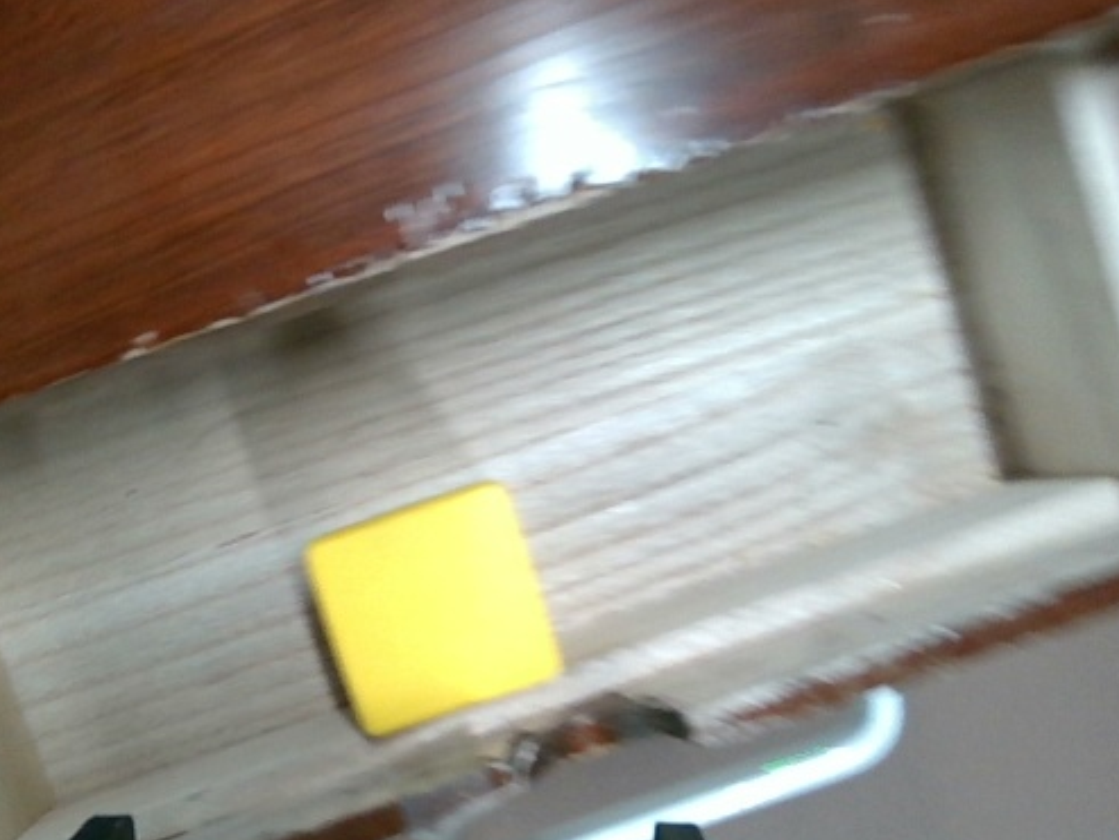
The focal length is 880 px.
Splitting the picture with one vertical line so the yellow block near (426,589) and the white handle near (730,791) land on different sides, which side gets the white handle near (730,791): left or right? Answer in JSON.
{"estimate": "right"}

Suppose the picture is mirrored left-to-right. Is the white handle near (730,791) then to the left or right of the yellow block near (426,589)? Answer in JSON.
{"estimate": "left"}

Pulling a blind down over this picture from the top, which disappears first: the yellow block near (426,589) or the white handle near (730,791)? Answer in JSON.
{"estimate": "the yellow block"}

